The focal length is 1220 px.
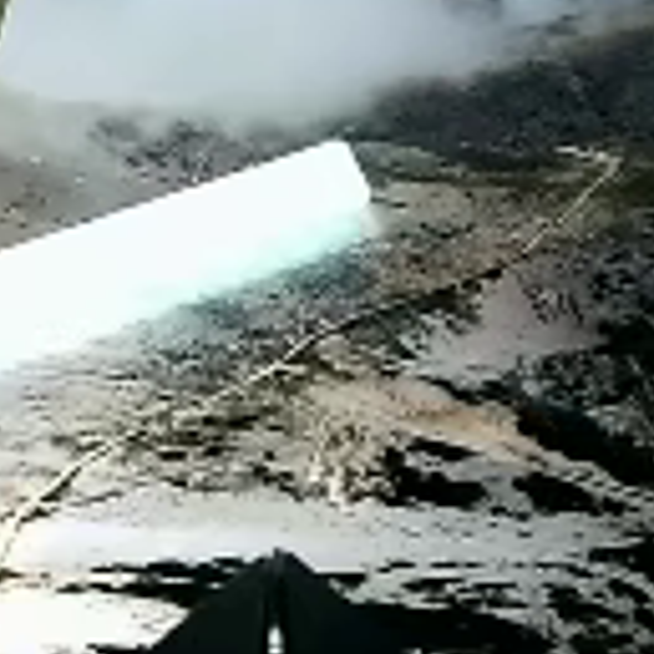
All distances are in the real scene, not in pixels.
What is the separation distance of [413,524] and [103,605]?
0.121 meters

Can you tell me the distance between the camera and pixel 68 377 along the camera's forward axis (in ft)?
1.496

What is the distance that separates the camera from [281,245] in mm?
499

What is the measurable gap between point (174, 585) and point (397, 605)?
84 mm

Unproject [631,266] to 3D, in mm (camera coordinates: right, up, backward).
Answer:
(130, 26, -537)

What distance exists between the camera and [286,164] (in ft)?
1.689

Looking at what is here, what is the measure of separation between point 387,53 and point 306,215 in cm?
9.2

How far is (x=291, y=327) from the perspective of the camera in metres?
0.485

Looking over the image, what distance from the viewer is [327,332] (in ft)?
1.604

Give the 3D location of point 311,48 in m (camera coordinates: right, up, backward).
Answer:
(-0.007, 0.120, -0.539)

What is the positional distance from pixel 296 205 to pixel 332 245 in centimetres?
2.3

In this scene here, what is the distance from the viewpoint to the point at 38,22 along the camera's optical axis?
51.0 cm

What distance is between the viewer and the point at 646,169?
56.1cm

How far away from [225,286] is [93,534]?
0.113 meters

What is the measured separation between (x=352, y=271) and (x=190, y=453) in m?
0.103

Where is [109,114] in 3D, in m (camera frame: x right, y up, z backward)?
(-0.090, 0.088, -0.504)

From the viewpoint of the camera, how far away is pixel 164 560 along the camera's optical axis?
1.448 ft

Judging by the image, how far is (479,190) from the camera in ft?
1.744
